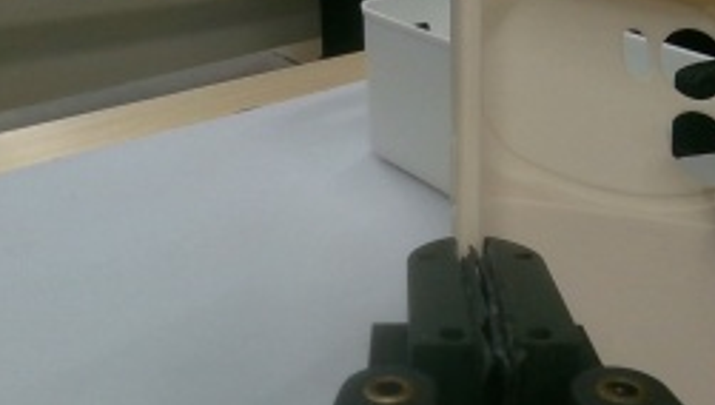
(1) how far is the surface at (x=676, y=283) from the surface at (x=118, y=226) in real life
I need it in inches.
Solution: 11.3 in.
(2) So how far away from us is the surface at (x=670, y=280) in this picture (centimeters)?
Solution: 12.1 cm.
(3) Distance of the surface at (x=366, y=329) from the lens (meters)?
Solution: 0.273 m.
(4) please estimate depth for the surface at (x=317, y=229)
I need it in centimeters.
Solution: 33.8 cm.
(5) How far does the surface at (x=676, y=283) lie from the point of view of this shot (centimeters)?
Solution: 12.1 cm.
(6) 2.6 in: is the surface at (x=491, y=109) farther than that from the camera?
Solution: Yep.
